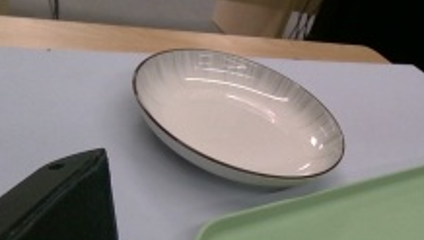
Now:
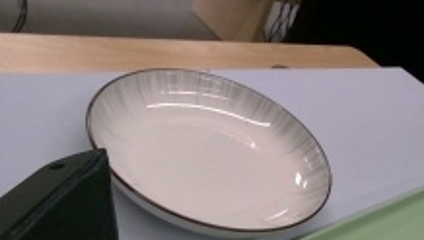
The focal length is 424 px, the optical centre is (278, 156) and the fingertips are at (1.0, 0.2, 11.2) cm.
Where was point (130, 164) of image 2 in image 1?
[168, 124]
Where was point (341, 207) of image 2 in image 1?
[354, 174]
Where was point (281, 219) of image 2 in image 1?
[301, 171]
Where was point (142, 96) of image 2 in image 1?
[177, 71]
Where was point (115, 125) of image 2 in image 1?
[155, 92]
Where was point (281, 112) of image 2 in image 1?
[299, 90]
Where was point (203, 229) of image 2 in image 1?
[235, 174]
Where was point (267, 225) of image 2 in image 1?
[290, 174]
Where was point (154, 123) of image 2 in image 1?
[188, 93]
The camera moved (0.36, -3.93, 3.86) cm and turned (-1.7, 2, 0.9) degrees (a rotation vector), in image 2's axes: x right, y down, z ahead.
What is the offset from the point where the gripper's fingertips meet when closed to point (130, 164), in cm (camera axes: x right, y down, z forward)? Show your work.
Match in image 1: (168, 124)
Lens distortion: small
With the camera's turn undone = (168, 124) rotated by (1.7, -2, -0.9) degrees = (151, 113)
Shift in y = 113 - 164 = -51 px
Pixels from centre = 113 - 156 = -43 px
Depth = (focal length × move down - pixels from centre × move ahead) / shift = (424 × (-3.93) - (-43) × 3.86) / (-51) = (-1666.32 - (-165.98)) / (-51) = -1500.34 / (-51) = 29.4 cm
Right of the camera = (x - centre x) × depth / focal length = (130 - 278) × 29.4 / 424 = -10.3 cm
Down from the camera = (y - centre y) × depth / focal length = (164 - 156) × 29.4 / 424 = 0.6 cm
Offset = (right, down, depth) - fingertips = (-10.3, 0.6, 29.4) - (1.0, 0.2, 11.2) = (-11.3, 0.4, 18.2) cm
If I closed now, would that point be between the fingertips? no
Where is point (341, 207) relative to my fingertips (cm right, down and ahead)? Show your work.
Match in image 1: (354, 174)
Lens distortion: small
With the camera's turn undone = (354, 174) rotated by (1.7, -2, -0.9) degrees = (339, 160)
Shift in y = 160 - 207 = -47 px
Pixels from centre = 160 - 156 = 4 px
Depth = (focal length × move down - pixels from centre × move ahead) / shift = (424 × (-3.93) - 4 × 3.86) / (-47) = (-1666.32 - 15.44) / (-47) = -1681.76 / (-47) = 35.8 cm
Right of the camera = (x - centre x) × depth / focal length = (341 - 278) × 35.8 / 424 = 5.3 cm
Down from the camera = (y - centre y) × depth / focal length = (207 - 156) × 35.8 / 424 = 4.3 cm
Offset = (right, down, depth) - fingertips = (5.3, 4.3, 35.8) - (1.0, 0.2, 11.2) = (4.3, 4.1, 24.6) cm
If I closed now, would that point be between the fingertips? no
